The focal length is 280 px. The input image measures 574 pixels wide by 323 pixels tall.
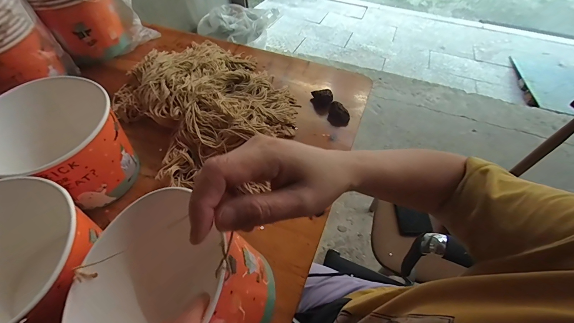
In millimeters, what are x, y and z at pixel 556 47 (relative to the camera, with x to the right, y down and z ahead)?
(1729, -729, 1800)

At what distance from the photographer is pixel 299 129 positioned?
1.686 ft

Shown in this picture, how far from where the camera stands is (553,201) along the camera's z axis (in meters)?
0.234

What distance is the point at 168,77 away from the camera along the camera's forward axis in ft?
1.554

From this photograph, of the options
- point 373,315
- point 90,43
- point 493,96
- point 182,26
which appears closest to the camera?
point 373,315

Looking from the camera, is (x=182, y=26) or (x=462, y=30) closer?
(x=182, y=26)

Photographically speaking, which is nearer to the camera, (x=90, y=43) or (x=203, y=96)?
(x=203, y=96)

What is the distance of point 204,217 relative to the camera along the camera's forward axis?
16.2 centimetres

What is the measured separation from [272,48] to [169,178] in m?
1.543

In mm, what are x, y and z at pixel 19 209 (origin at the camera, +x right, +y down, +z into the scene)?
(-323, 58, 338)

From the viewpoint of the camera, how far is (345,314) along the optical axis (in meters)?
0.360

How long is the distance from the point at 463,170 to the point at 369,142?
1.119 m

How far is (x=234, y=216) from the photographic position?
0.554ft

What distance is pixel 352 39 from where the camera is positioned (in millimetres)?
2015

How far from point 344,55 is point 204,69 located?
5.019ft

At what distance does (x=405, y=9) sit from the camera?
7.825ft

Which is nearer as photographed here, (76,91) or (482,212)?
(482,212)

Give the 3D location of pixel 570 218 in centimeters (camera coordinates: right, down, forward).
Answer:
(21.8, 4.4, 21.6)

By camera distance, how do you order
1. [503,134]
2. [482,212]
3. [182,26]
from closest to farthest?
[482,212]
[182,26]
[503,134]

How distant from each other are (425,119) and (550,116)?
61.1 centimetres

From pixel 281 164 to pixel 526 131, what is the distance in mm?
1643

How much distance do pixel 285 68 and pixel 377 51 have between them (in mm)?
1562

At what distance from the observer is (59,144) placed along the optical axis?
42.4 cm
